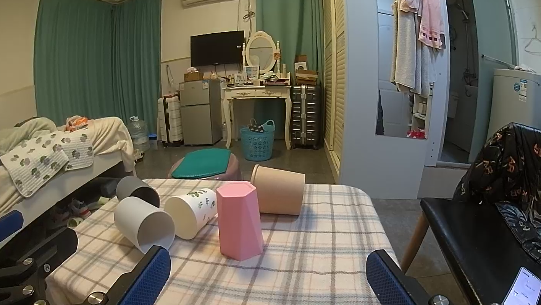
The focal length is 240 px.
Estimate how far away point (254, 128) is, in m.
2.268
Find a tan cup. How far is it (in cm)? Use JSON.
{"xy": [279, 188], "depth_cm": 38.5}
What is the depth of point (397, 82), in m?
1.161
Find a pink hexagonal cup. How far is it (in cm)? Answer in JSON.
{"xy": [241, 237], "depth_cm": 30.4}
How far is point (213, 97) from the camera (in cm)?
270.4
